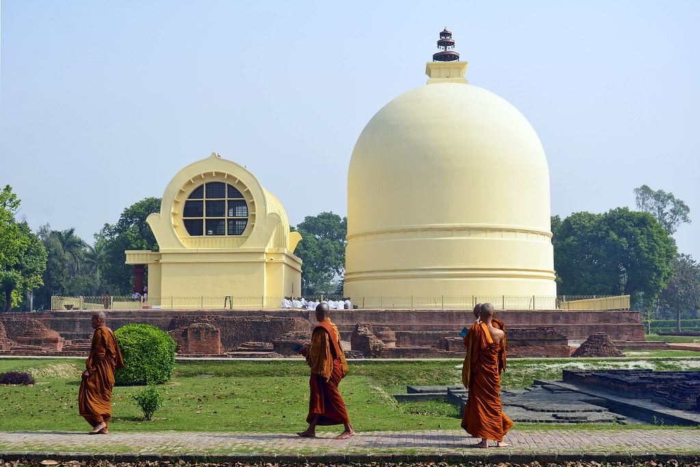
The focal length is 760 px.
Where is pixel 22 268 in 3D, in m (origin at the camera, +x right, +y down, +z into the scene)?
(-19.10, 2.03, 44.31)

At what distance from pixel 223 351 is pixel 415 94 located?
44.8 ft

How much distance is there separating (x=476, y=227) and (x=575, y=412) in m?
18.4

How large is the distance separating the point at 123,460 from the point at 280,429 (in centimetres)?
255

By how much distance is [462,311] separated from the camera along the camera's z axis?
2558 cm

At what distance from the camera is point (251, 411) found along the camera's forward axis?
11.8m

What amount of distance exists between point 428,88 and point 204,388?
64.0 ft

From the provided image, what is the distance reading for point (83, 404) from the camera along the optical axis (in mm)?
9055

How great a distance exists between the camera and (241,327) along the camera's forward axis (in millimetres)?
23859

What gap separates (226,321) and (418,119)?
11.4 metres

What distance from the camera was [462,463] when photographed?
24.6ft

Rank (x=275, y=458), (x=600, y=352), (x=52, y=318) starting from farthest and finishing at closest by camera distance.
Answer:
(x=52, y=318) > (x=600, y=352) > (x=275, y=458)

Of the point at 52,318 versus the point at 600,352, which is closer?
the point at 600,352

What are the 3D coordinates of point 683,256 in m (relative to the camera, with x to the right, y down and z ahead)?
(24.63, 1.67, 56.19)

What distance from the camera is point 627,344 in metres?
25.4

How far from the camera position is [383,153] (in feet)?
98.4

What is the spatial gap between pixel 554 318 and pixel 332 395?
60.8 ft

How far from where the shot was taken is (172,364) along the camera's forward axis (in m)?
16.6

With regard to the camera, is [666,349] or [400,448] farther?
[666,349]

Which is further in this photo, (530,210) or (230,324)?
(530,210)

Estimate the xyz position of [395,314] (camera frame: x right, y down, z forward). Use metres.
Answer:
(1.51, 2.71, 25.31)

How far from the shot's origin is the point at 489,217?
2916cm

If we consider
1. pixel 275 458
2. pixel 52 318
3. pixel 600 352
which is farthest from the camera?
pixel 52 318
